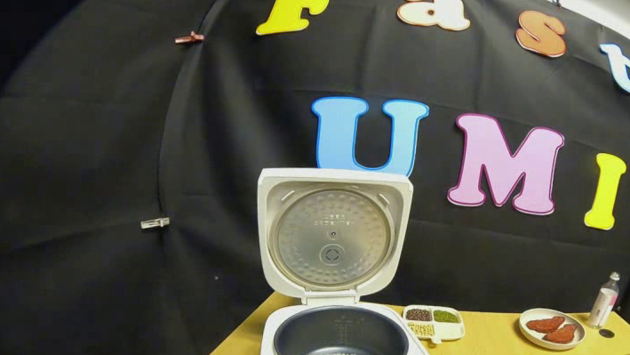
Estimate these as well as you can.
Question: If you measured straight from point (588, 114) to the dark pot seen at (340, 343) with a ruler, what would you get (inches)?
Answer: It comes to 42.3 inches.

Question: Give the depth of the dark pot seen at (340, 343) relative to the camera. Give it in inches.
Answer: It's about 17.4 inches away.

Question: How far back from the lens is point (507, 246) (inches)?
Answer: It's 26.4 inches away.

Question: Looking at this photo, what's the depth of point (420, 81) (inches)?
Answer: Its depth is about 29.7 inches.

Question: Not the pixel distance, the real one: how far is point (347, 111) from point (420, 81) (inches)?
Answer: Looks like 9.3 inches.

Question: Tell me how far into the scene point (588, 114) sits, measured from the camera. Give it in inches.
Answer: 23.7 inches or so.

